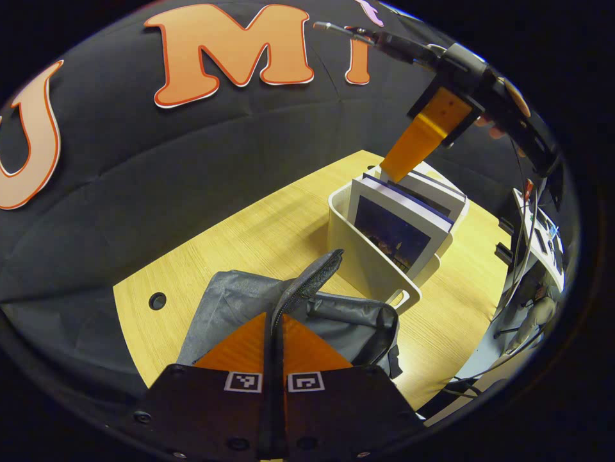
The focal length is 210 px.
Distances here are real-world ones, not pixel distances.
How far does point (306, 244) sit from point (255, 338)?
1.365 feet

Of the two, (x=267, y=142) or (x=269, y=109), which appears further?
(x=267, y=142)

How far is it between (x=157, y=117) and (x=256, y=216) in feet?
1.340

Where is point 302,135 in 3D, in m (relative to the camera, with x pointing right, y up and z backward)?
(-0.004, 0.315, -0.542)

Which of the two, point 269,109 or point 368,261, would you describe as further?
point 269,109

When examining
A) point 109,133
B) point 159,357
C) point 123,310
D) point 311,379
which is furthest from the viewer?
point 123,310

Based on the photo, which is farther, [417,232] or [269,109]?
[269,109]

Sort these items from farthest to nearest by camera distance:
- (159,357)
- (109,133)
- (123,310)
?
(123,310) → (159,357) → (109,133)

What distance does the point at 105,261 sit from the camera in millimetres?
312

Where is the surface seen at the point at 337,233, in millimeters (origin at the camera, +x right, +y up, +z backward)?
(55, -4, -367)

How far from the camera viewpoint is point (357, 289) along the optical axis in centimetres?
42.5

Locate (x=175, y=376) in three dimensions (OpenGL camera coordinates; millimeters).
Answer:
(-48, -67, -49)

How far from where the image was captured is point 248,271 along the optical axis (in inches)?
17.87

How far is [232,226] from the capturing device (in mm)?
555

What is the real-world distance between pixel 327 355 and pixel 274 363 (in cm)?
2.7

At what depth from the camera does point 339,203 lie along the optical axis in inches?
14.62

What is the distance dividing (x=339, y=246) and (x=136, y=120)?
453 millimetres

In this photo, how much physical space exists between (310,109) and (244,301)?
57.4cm

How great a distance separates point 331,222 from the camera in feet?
1.203

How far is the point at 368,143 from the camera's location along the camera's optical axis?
2.902 feet

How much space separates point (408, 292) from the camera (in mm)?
290

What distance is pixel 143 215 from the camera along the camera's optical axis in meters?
0.339

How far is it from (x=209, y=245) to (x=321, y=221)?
12.55 inches
